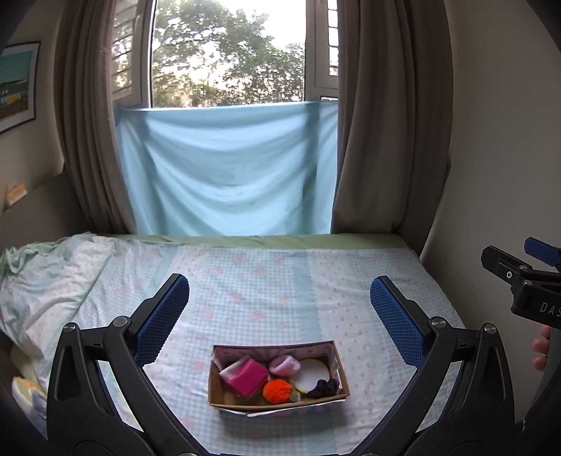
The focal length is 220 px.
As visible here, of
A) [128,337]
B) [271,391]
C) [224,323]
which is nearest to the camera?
[128,337]

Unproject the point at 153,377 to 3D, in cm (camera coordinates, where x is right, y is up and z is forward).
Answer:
(-37.5, -48.0, 41.4)

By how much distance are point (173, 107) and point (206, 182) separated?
18.66 inches

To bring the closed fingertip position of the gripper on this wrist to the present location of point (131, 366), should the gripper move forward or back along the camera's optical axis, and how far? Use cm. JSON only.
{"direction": "back", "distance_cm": 8.6}

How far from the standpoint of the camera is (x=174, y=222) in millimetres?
1258

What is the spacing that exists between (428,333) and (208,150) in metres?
1.15

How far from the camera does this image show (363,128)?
0.80 metres

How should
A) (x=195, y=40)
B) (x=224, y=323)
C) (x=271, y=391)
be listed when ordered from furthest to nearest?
1. (x=195, y=40)
2. (x=224, y=323)
3. (x=271, y=391)

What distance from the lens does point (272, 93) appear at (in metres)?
0.97

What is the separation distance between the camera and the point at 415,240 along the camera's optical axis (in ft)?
3.40

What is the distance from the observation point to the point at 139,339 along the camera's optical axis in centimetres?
6.2

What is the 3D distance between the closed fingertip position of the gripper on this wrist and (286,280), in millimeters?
708

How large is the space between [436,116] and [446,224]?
53.0 centimetres

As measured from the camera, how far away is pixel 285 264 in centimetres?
87.3

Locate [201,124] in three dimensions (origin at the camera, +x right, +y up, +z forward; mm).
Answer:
(-409, 462, 994)

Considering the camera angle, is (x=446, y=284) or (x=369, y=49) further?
(x=446, y=284)

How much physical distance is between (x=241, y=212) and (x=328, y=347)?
898mm

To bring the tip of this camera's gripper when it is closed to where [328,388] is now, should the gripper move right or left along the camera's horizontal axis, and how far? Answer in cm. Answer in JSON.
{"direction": "right", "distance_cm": 11.7}

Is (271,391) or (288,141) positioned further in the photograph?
(288,141)

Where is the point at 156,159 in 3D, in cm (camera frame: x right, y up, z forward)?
(-71.0, 31.1, 105.5)

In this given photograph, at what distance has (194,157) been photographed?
3.499ft

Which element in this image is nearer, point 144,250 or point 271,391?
point 271,391

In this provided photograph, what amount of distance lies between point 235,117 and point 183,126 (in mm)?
288

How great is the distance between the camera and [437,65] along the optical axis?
61.4 centimetres

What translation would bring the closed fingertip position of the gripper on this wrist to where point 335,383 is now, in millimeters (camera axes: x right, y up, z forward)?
(136, -389, 277)

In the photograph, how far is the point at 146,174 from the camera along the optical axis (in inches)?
43.10

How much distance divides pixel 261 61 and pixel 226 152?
1.696 feet
